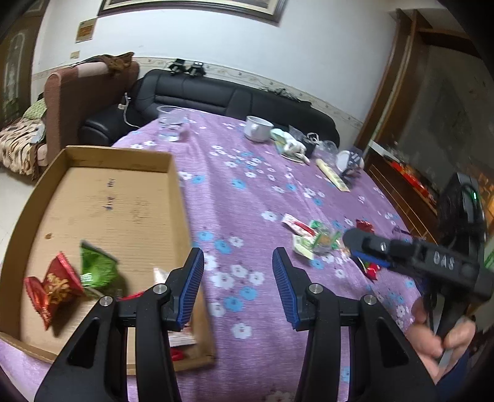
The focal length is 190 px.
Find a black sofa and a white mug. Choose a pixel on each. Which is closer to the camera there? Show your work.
Black sofa: pixel (235, 96), depth ≈ 134.9 cm
White mug: pixel (257, 126), depth ≈ 53.4 cm
Comparison: 53.4 < 134.9
Closer to the camera: white mug
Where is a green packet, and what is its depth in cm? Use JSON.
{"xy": [97, 268], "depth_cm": 12.3}
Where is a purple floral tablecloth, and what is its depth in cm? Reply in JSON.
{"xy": [247, 191], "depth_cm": 34.9}
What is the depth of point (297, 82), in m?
1.45
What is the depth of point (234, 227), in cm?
26.8
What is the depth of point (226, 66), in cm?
138.2
